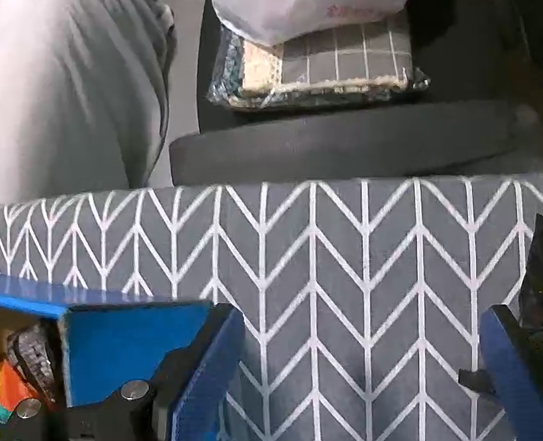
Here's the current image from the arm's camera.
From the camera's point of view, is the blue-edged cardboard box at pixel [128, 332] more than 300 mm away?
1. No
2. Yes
1
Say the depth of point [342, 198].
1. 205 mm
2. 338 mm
1
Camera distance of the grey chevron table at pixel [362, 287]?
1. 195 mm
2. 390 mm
1
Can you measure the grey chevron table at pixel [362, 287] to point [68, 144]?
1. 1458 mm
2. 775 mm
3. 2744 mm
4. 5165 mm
2
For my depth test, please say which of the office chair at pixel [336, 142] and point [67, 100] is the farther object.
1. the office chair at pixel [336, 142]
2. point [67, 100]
2
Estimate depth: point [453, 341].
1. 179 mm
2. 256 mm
1
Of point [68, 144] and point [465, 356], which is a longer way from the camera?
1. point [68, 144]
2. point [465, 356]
1
